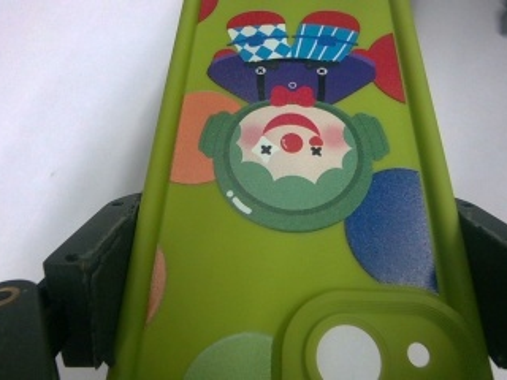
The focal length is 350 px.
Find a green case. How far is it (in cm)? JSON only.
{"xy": [298, 281], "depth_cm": 6.8}
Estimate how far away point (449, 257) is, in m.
0.069
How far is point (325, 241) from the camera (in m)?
0.071
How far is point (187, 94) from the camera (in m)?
0.089
